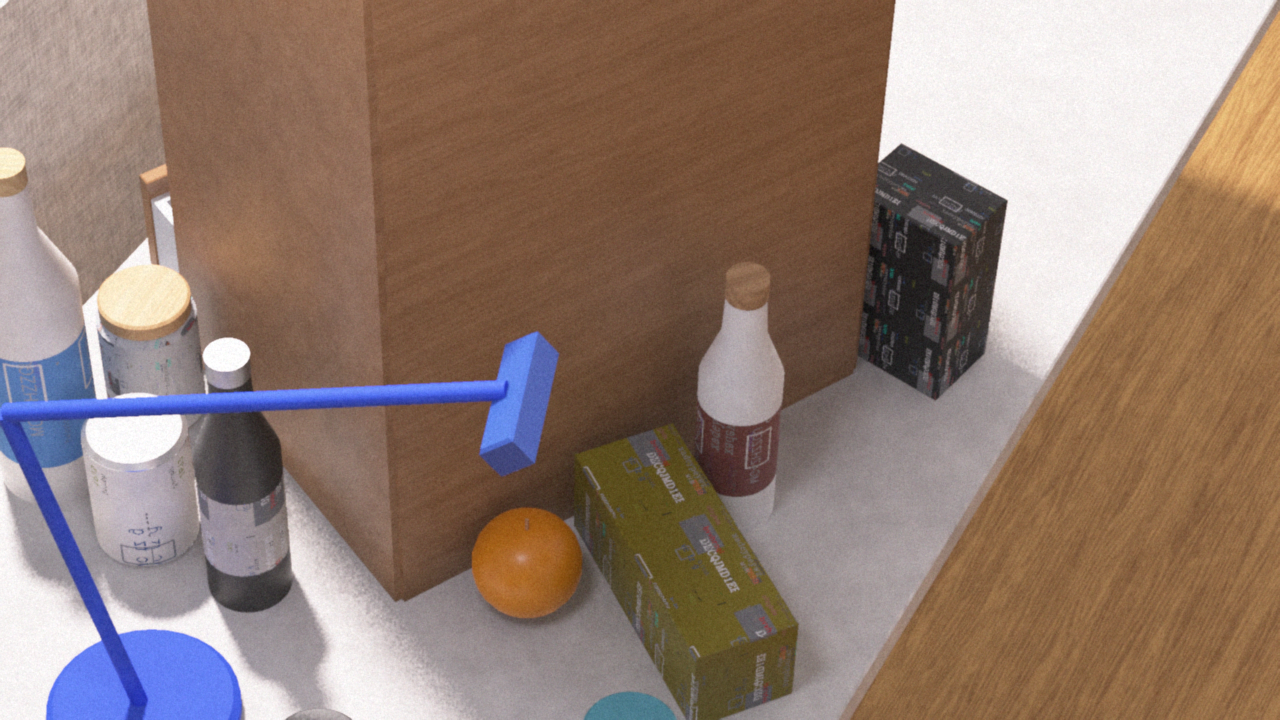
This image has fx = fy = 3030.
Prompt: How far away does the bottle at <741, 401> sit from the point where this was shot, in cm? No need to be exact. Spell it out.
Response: Two hundred ten centimetres.

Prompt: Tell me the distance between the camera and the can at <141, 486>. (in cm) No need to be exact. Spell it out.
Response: Two hundred ten centimetres.

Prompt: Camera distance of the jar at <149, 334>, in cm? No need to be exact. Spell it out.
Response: Two hundred seventeen centimetres.

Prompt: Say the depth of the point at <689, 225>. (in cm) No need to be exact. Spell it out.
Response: Two hundred seven centimetres.

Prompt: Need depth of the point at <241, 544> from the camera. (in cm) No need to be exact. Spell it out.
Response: Two hundred eight centimetres.

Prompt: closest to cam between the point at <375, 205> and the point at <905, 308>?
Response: The point at <375, 205>.

